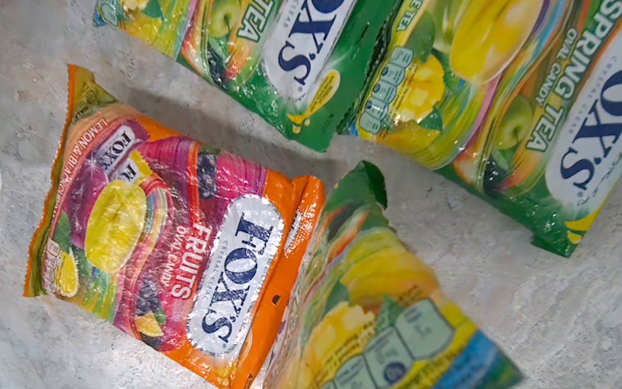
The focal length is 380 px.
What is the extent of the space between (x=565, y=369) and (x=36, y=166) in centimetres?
36.1

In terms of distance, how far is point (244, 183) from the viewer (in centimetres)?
21.6

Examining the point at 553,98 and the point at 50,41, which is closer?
the point at 553,98

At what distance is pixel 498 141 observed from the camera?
0.211 meters

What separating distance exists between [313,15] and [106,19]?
11.9 cm

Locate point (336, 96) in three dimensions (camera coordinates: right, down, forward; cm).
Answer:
(1.3, -4.8, 22.8)

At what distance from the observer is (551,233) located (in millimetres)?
217

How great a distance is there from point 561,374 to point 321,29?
23.9cm

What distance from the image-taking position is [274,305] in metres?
0.225

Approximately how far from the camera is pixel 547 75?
211 mm

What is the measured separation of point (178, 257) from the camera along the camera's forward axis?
0.216 m

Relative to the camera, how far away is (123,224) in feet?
0.701

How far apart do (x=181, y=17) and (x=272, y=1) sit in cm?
5.0

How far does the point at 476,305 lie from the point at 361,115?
5.03 inches

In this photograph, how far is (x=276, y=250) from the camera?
22.4cm

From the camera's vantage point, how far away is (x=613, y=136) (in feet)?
0.713

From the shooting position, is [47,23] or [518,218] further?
[47,23]

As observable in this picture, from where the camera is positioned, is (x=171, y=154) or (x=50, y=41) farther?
(x=50, y=41)

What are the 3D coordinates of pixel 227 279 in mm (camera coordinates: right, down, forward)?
(-51, 49, 224)

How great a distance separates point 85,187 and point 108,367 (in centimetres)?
12.0

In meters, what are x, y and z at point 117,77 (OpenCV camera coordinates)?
(-0.124, -0.066, 0.257)
